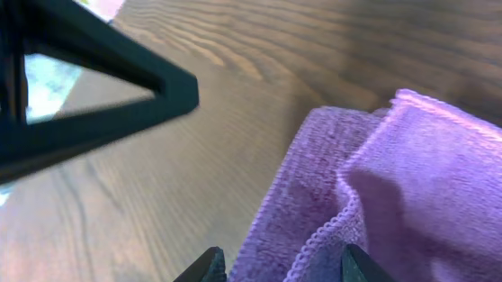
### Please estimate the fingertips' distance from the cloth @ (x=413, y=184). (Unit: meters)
About 0.06 m from the cloth @ (x=413, y=184).

